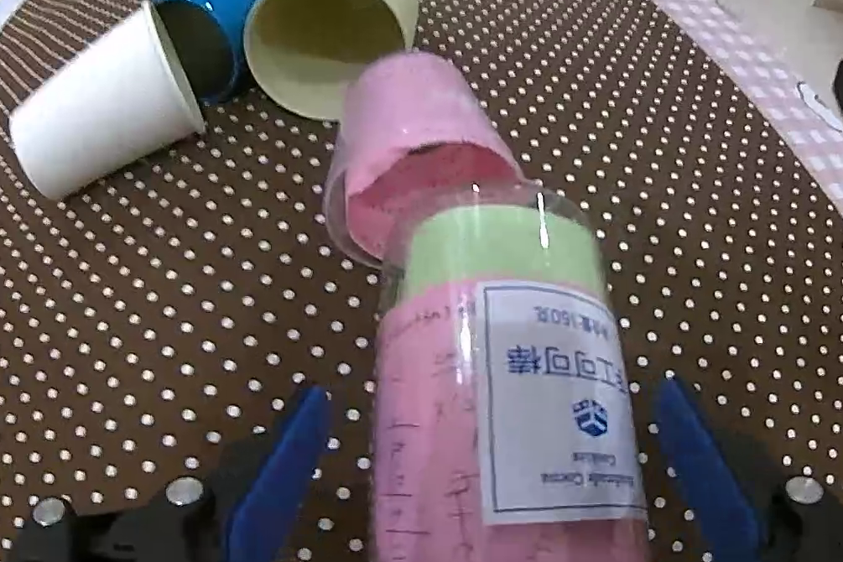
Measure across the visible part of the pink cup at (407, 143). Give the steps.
Actual size ≈ 6.3 cm
Opposite edges: (324, 191), (478, 103)
Size in the image = √((478 − 324)² + (191 − 103)²) = 177 px
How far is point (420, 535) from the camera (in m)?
0.091
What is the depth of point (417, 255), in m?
0.136
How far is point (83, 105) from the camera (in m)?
0.168
